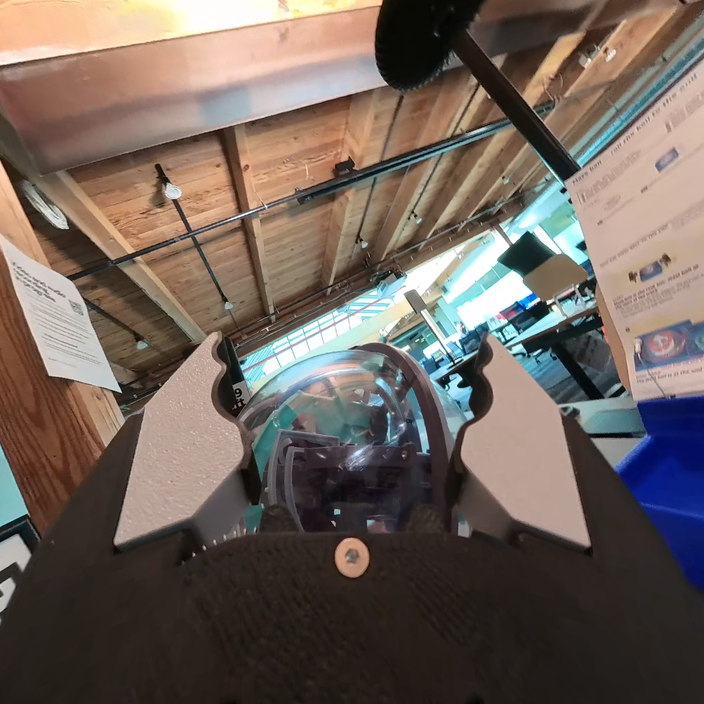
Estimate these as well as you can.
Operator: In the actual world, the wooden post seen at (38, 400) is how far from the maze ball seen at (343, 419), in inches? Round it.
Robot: Close to 37 in.
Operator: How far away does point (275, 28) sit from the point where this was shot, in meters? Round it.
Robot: It's 1.53 m away.
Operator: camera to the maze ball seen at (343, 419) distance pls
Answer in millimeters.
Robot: It's roughly 154 mm from the lens.
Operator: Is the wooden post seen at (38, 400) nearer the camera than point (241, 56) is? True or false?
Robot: True
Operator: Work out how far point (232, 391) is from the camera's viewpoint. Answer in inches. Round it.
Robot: About 4 in from the camera.
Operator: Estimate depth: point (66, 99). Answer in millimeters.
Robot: That's 1180 mm.
